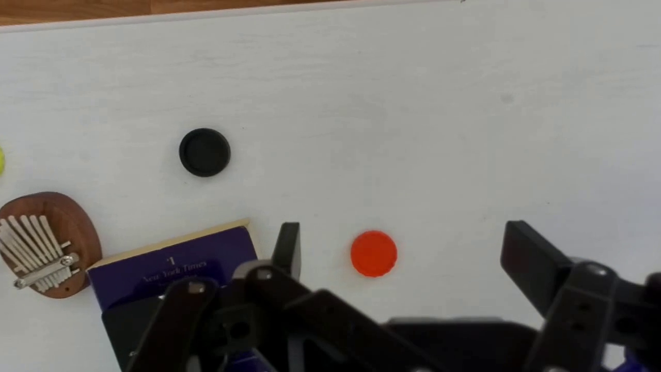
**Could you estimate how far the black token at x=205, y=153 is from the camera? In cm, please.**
24.8 cm.

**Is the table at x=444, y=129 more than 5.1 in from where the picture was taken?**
Yes.

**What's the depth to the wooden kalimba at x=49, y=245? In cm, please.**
23.4 cm.

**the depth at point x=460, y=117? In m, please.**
0.252 m.

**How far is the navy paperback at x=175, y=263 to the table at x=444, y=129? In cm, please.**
19.1 cm.

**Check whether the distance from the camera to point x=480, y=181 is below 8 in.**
No.

